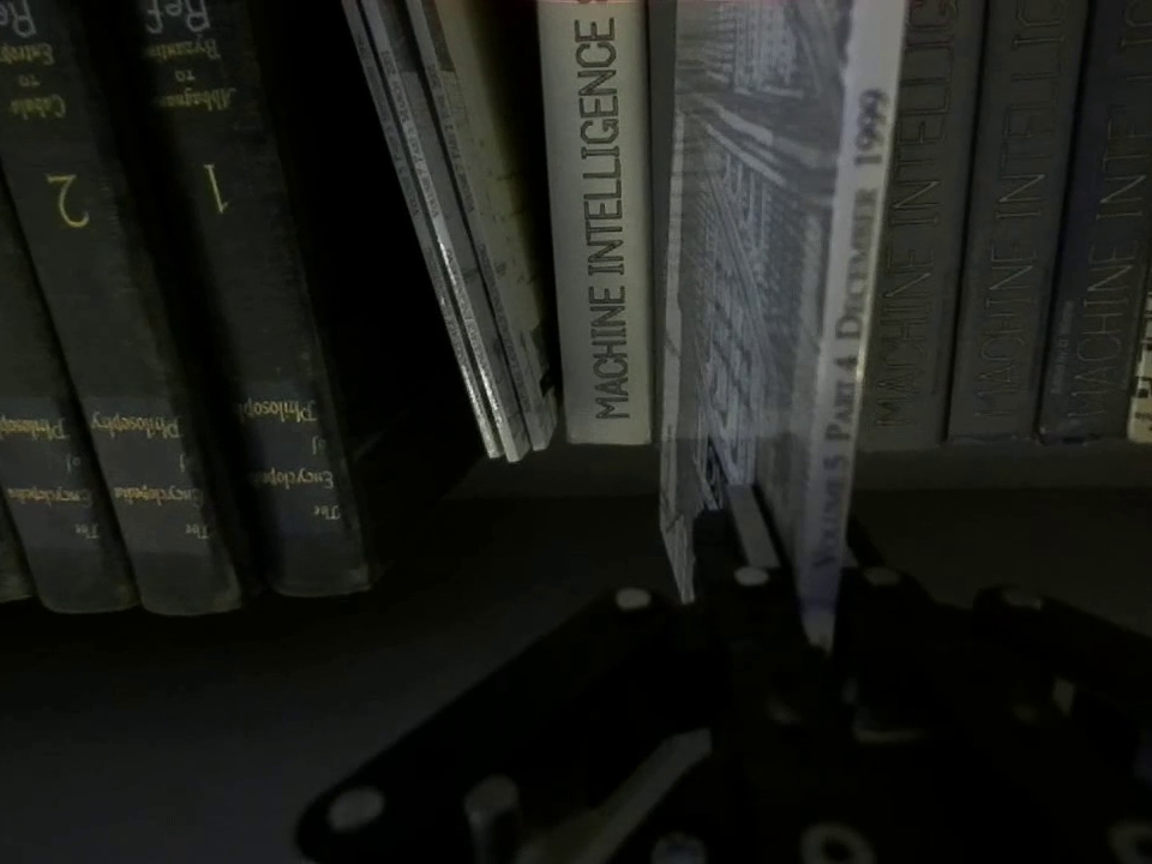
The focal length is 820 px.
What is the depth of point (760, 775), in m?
0.08
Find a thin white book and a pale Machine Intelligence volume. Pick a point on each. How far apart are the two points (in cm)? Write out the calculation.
Thin white book: pixel (819, 275), depth ≈ 11.1 cm
Pale Machine Intelligence volume: pixel (599, 239), depth ≈ 34.4 cm
Offset across the image ≈ 6.8 cm
Depth offset = 34.4 - 11.1 = 23.3 cm
Straight-line distance = sqrt(offset across the image^2 + depth offset^2) = sqrt(6.8^2 + 23.3^2) = 24.3 cm
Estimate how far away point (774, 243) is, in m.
0.13
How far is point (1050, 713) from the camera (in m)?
0.09
